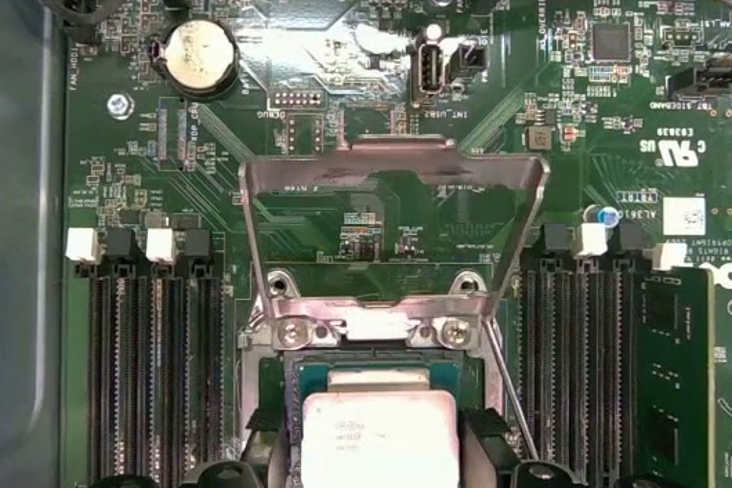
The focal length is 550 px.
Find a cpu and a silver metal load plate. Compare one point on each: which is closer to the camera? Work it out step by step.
Cpu: pixel (381, 452), depth ≈ 13.4 cm
Silver metal load plate: pixel (395, 161), depth ≈ 16.3 cm
Compare the depths: 13.4 < 16.3
Closer: cpu
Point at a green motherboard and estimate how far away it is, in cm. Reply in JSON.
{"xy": [316, 86], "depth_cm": 16.3}
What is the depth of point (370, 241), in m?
0.162
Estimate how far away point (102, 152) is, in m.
0.160
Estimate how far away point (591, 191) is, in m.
0.165
